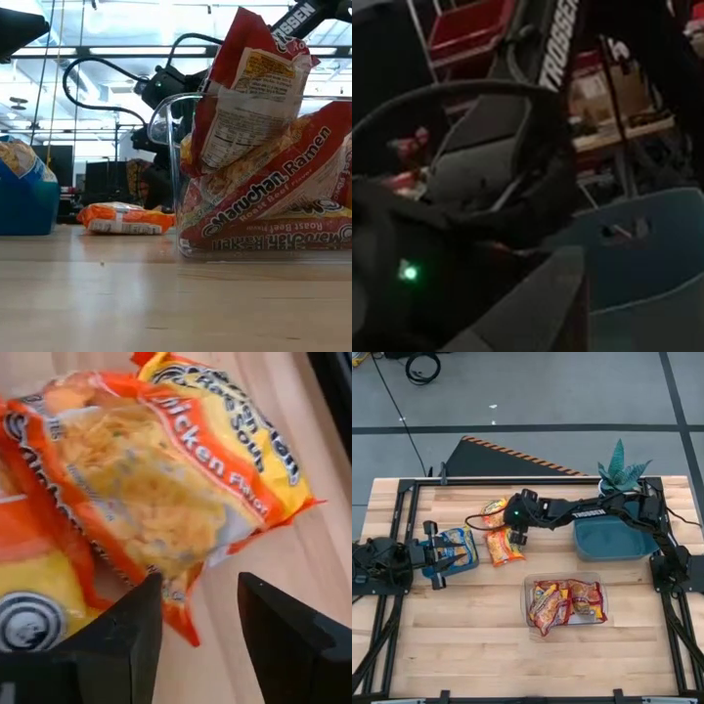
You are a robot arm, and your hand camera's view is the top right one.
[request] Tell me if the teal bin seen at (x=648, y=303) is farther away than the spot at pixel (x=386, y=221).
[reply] Yes
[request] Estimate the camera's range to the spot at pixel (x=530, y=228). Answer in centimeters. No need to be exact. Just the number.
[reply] 34
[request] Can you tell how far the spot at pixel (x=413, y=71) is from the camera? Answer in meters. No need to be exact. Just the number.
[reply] 4.65
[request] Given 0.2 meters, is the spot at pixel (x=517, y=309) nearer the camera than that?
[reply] Yes
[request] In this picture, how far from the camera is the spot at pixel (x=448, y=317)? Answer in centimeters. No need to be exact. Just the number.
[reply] 30
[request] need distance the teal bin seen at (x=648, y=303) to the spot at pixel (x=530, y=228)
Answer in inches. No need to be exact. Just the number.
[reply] 6
